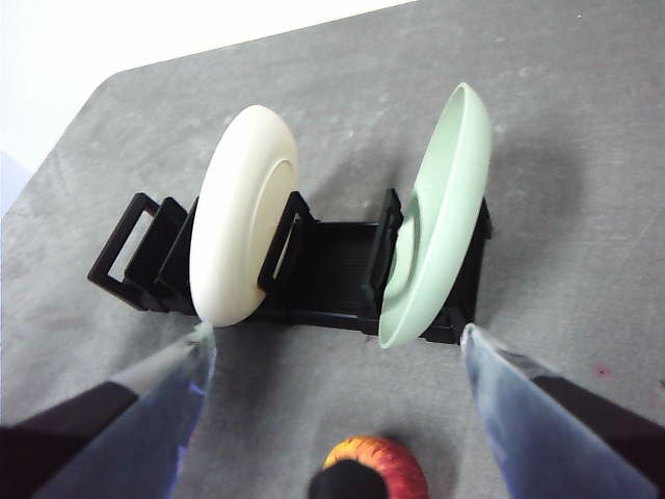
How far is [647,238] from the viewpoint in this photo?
37.3 cm

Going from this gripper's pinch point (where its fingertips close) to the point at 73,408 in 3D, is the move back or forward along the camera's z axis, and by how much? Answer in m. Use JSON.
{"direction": "back", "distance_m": 0.050}

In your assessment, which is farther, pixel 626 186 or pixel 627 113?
pixel 627 113

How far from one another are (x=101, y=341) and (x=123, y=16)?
62.0 centimetres

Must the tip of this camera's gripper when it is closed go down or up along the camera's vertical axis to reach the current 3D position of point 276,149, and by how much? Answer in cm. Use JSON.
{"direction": "up", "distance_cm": 10.7}

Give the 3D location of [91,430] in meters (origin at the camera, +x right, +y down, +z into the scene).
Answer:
(-0.040, 0.030, 0.077)

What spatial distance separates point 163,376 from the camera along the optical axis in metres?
0.10

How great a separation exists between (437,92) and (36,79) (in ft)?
3.06

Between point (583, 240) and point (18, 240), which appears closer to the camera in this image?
point (583, 240)

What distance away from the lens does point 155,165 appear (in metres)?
0.72

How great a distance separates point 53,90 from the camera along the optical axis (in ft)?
3.44

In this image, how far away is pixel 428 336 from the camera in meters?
0.39

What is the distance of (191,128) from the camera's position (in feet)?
2.43

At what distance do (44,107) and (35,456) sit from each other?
1.28 meters

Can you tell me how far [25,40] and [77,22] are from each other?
0.506 feet

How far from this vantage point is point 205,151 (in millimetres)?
689

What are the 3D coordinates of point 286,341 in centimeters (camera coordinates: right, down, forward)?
(-5.3, 9.1, 45.6)

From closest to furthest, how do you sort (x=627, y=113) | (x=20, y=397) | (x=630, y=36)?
(x=627, y=113) < (x=630, y=36) < (x=20, y=397)

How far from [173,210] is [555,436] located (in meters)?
0.51

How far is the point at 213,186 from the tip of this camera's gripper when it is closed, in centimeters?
22.2

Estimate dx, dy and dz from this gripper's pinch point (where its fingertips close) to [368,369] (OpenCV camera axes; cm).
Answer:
(2.4, 8.0, 27.4)

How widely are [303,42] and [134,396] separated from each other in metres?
0.75

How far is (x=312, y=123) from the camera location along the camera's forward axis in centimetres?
62.8

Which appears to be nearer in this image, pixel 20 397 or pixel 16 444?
pixel 16 444

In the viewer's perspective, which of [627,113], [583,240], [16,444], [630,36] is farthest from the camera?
[630,36]

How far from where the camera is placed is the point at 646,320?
34.2cm

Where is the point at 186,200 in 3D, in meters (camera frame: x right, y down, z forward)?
(-0.212, -0.066, 0.645)
